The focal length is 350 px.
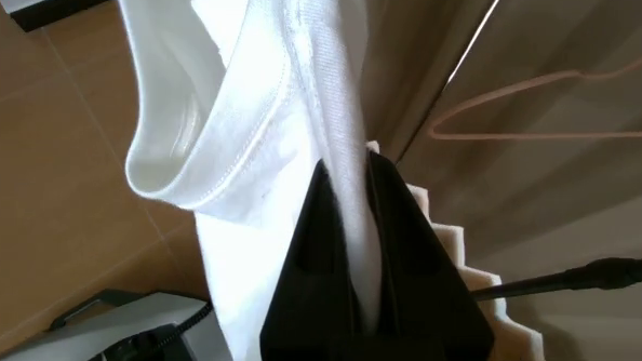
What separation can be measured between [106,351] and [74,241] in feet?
1.627

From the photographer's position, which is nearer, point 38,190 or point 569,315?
point 569,315

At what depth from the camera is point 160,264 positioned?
1.145m

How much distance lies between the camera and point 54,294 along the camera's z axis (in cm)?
107.3

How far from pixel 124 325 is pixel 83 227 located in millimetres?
499

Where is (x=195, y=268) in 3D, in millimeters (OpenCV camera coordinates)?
(-412, 289, 1147)

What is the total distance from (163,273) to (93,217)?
31.3 centimetres

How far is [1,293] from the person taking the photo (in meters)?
1.052

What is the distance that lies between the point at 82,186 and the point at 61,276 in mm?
299

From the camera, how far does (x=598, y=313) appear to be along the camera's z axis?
0.754m

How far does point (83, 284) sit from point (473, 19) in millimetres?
1288

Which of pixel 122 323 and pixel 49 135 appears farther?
pixel 49 135

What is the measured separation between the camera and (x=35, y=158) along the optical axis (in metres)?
1.205

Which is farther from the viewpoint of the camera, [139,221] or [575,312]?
[139,221]

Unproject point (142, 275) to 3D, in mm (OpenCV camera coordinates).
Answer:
(-577, 305, 1126)

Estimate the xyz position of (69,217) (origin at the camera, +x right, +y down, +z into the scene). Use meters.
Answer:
(-0.835, 0.124, 1.159)

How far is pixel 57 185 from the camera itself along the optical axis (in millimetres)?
1184

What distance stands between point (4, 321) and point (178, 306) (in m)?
0.608

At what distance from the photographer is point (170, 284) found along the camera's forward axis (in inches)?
44.16

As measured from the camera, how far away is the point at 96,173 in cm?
122.5

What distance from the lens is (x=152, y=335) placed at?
0.835 meters
